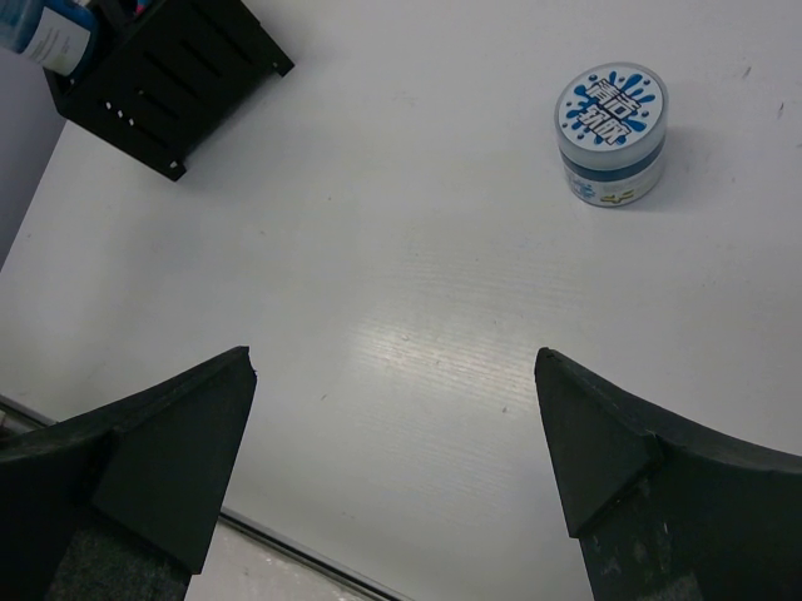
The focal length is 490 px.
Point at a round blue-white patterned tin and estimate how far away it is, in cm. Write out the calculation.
Pixel: (610, 115)
Opposite edges: (611, 64), (611, 205)
Span in pixels = 205 - 64 = 141 px
Actual span ~ 8.9 cm
Distance = focal length * actual span / span in pixels = 490 * 8.9 / 141 = 30.9 cm
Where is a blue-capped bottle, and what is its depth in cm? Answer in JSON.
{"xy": [54, 31], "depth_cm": 41.1}
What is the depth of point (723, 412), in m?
0.283
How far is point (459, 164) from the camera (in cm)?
40.3
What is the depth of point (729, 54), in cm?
33.8
